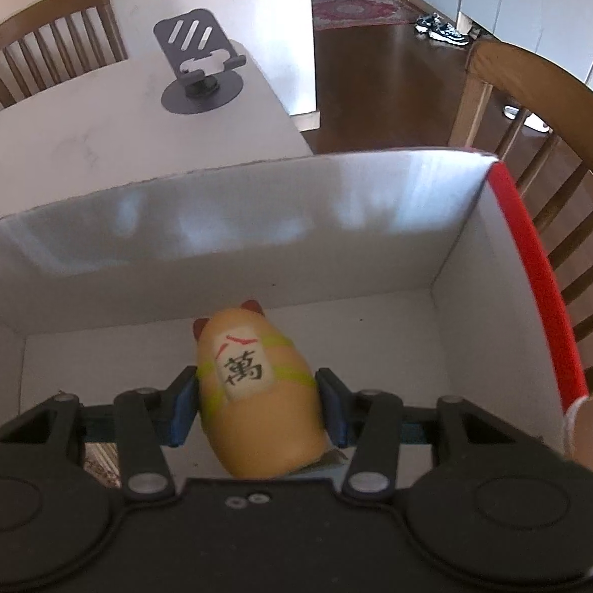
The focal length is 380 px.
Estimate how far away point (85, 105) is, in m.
0.360
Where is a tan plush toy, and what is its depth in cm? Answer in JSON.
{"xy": [261, 408], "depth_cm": 11.0}
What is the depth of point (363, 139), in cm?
133.2
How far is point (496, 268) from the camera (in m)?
0.127
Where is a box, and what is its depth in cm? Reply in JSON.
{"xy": [403, 269], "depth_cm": 18.8}
